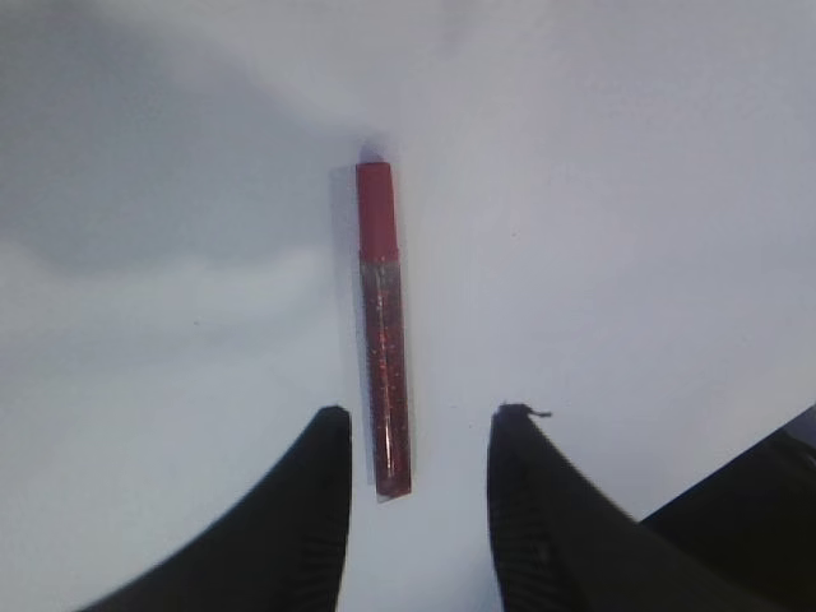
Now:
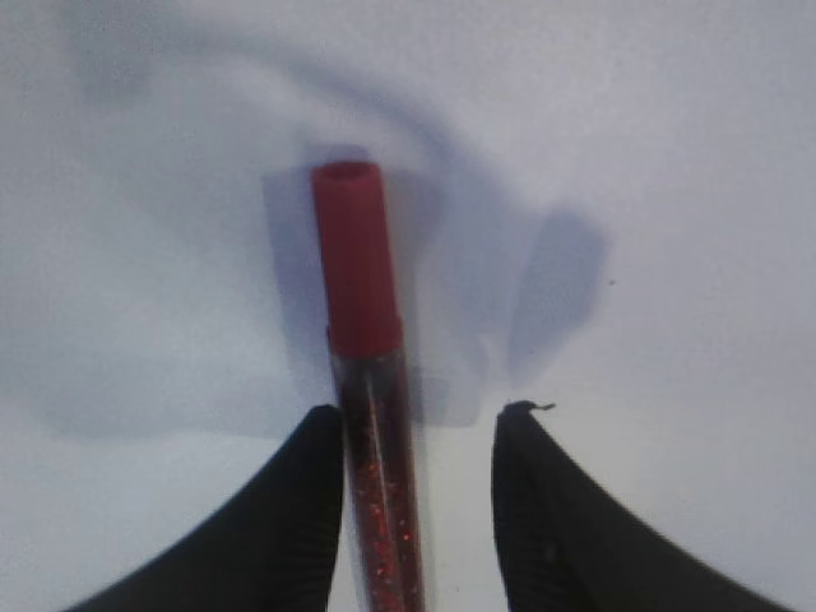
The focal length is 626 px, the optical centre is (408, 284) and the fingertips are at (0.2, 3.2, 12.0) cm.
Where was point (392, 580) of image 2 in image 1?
[388, 415]
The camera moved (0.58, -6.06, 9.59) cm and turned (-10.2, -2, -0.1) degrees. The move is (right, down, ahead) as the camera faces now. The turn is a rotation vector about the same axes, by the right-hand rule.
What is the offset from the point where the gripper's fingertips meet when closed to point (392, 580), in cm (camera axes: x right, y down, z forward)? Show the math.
Same point in image 1: (388, 415)
Lens distortion: small
Corrected for the turn = (388, 415) rotated by (10.2, 2, 0.1) degrees = (410, 302)
Parallax in y = 302 - 580 = -278 px
Pixels from centre = 302 - 284 = 18 px
Depth = (focal length * move down - pixels from centre * move ahead) / parallax = (626 * (-6.06) - 18 * 9.59) / (-278) = (-3793.56 - 172.62) / (-278) = -3966.18 / (-278) = 14.3 cm
Right of the camera = (x - centre x) * depth / focal length = (392 - 408) * 14.3 / 626 = -0.4 cm
Down from the camera = (y - centre y) * depth / focal length = (580 - 284) * 14.3 / 626 = 6.8 cm
Offset = (right, down, depth) - fingertips = (-0.4, 6.8, 14.3) - (0.2, 3.2, 12.0) = (-0.6, 3.6, 2.3) cm
Is that point where the fingertips would close? no
